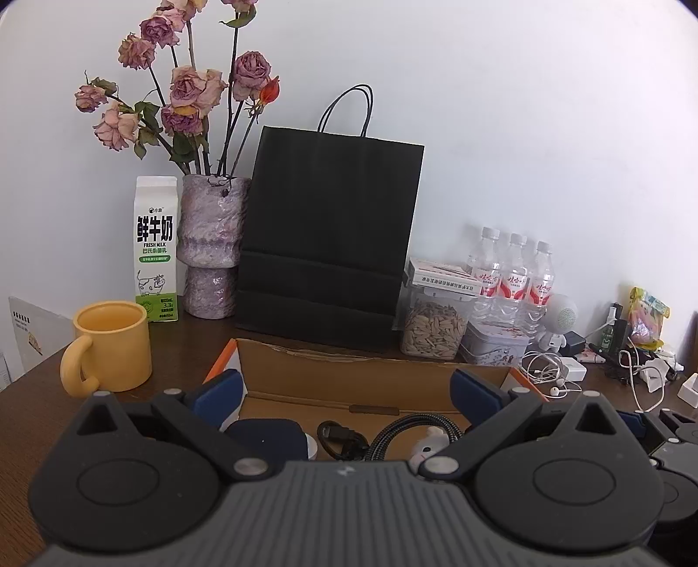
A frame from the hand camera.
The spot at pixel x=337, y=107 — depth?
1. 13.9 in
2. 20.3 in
2
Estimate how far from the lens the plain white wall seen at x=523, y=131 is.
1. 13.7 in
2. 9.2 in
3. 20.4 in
3
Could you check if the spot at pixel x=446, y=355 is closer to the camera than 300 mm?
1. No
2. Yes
1
